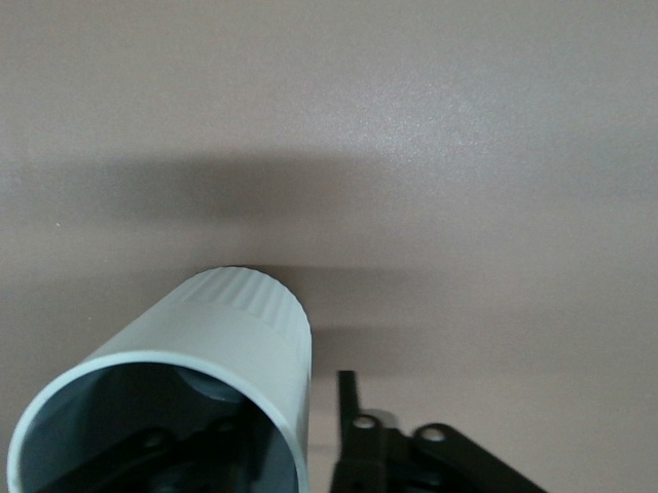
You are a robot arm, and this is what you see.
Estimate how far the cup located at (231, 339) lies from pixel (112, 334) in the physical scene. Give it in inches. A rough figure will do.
5 inches
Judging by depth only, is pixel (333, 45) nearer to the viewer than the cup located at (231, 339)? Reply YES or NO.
NO
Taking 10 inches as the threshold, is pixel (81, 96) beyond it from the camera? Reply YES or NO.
NO
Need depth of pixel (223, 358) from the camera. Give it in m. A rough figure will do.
0.11 meters
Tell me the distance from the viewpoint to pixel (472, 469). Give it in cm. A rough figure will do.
9 centimeters
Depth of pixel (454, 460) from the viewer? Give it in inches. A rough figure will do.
4 inches
